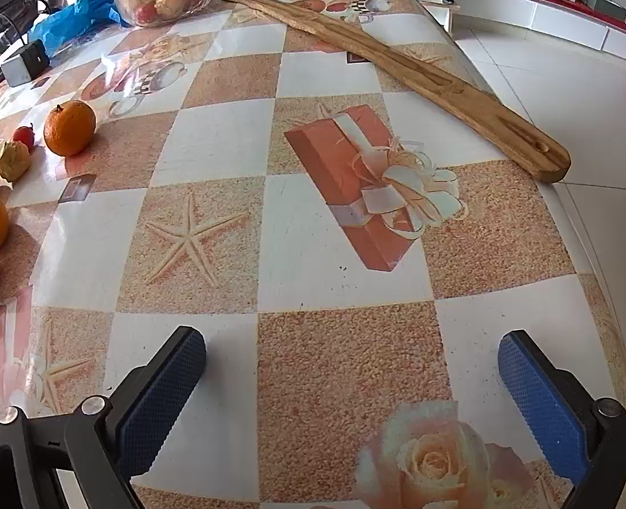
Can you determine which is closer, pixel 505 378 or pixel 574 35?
pixel 505 378

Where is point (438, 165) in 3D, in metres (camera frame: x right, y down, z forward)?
(0.058, -0.041, 0.152)

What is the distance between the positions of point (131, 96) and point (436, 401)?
0.26 meters

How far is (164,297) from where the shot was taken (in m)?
0.13

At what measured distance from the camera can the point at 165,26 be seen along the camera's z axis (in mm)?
292

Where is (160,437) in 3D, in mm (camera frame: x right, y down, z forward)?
(-41, 48, 78)

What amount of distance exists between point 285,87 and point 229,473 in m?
0.20

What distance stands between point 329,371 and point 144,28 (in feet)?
1.28

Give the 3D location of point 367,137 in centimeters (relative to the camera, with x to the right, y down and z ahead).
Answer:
(2.6, -5.8, 16.7)

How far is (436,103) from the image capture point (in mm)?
169

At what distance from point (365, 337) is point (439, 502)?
2.39 inches

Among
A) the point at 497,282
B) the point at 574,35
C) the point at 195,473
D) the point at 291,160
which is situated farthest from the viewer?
the point at 574,35

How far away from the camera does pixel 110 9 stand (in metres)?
0.30

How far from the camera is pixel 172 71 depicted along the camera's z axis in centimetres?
22.5

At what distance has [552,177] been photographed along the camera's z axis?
13.3cm

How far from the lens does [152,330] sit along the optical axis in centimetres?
12.1

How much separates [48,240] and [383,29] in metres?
0.27

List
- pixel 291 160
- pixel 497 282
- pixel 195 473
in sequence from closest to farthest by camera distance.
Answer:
pixel 195 473 → pixel 497 282 → pixel 291 160

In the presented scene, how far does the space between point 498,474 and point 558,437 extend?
34 millimetres

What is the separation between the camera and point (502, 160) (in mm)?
148

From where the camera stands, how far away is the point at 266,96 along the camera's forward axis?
193 mm

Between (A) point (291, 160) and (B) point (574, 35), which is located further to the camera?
(B) point (574, 35)
